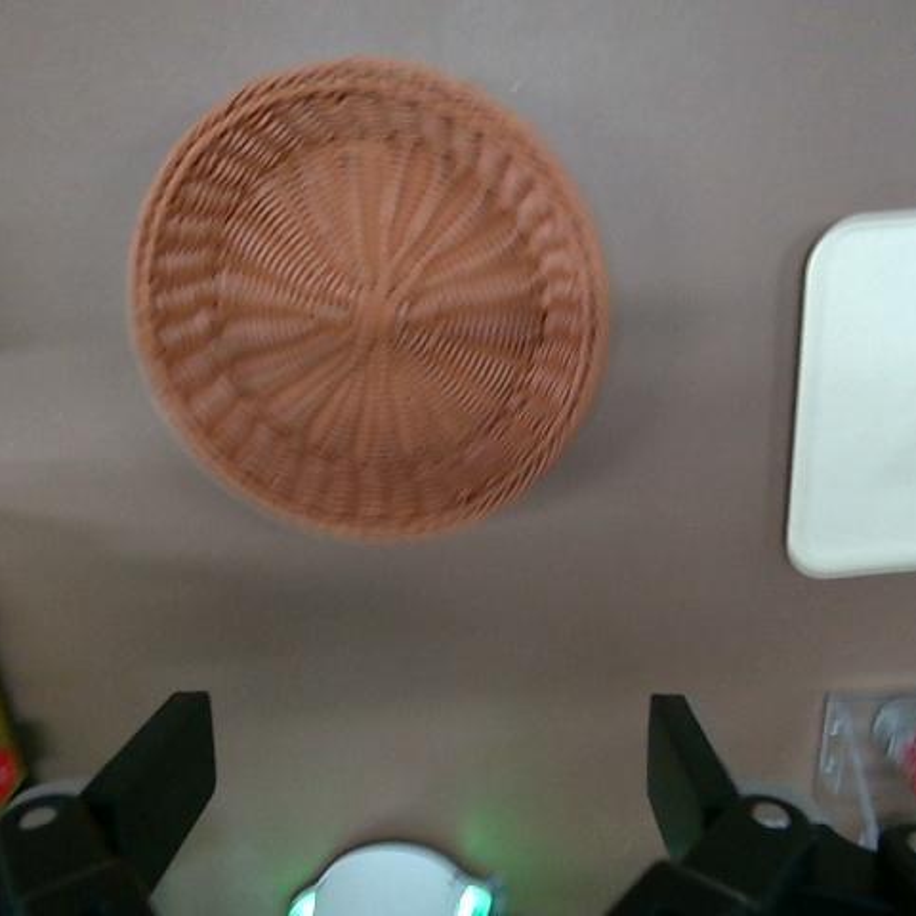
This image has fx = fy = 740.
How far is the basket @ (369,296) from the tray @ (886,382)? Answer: 37.2 centimeters.
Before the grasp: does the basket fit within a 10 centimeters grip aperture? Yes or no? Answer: No.
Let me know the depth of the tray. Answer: 53.1 centimeters.
